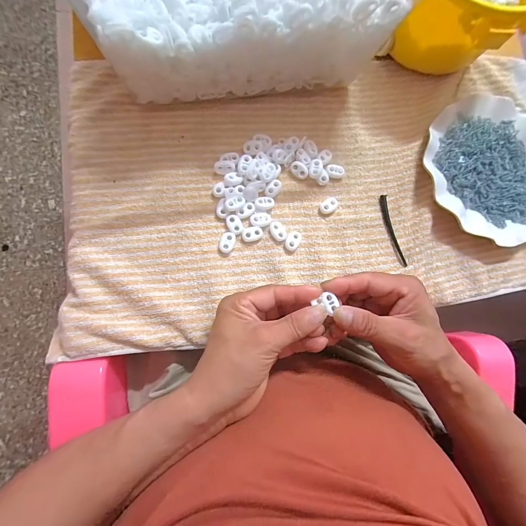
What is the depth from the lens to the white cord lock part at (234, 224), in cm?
30.3
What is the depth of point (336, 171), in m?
0.329
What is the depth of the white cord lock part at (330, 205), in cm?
32.4
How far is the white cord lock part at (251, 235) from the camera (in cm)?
30.7
